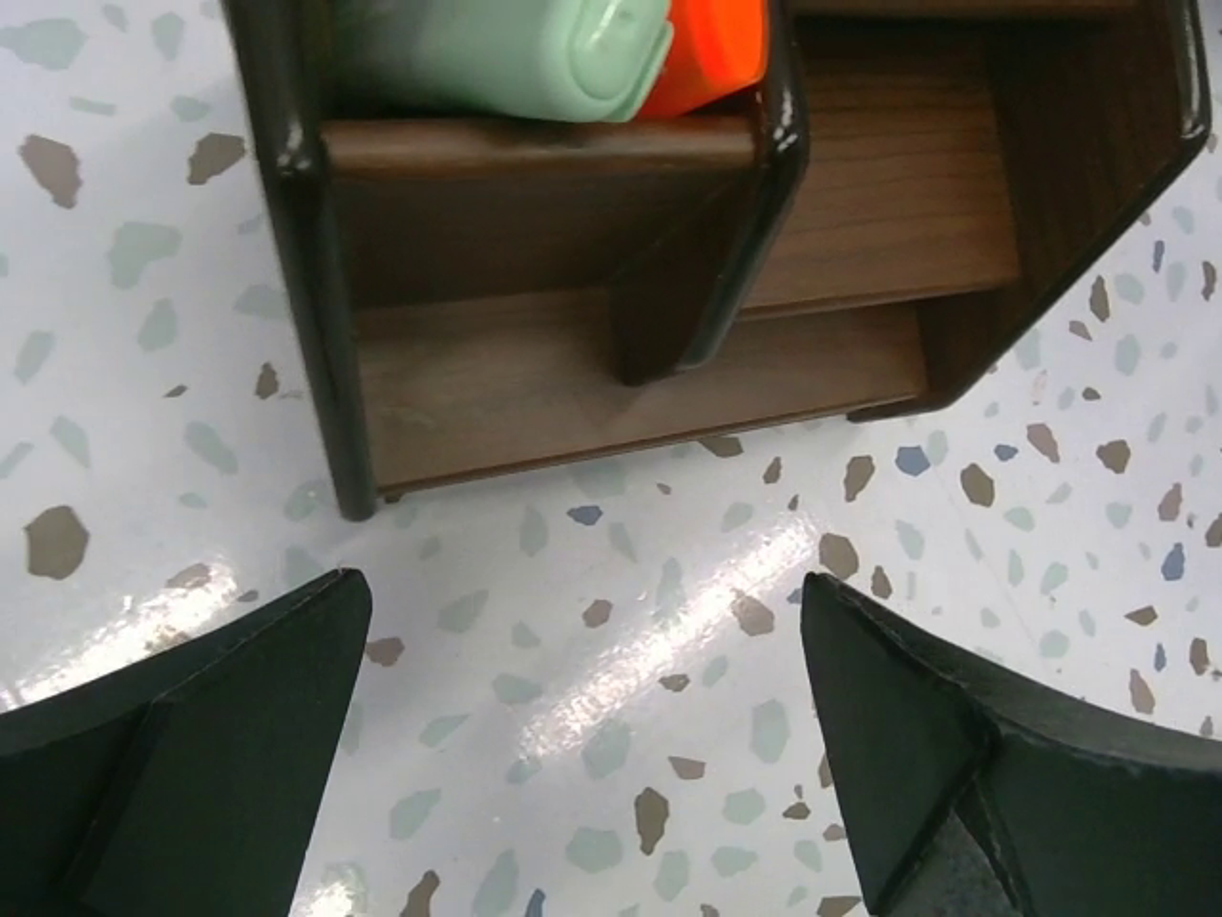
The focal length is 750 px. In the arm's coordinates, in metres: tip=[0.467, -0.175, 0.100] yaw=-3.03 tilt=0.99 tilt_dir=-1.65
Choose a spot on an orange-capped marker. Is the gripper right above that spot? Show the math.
Orange-capped marker: at (718, 52)
Going straight down, the gripper lands at: (512, 575)
Gap right in the picture ≈ 0.007 m
Gap up in the picture ≈ 0.081 m
Picture right, in the arm's axes = (cos(yaw), sin(yaw)) = (cos(-3.03), sin(-3.03)) = (-0.994, -0.111)
Picture up, in the arm's axes = (-sin(yaw), cos(yaw)) = (0.111, -0.994)
Move = gap right * picture right + gap up * picture up = 0.007 * (-0.994, -0.111) + 0.081 * (0.111, -0.994) = (0.002, -0.081) m
New position = tip + move = (0.467, -0.175) + (0.002, -0.081) = (0.469, -0.256) m
Length of the move = sqrt(0.002^2 + (-0.081)^2) = 0.081 m
Lined up (within 0.02 m)? 0.081 >= 0.02, so no
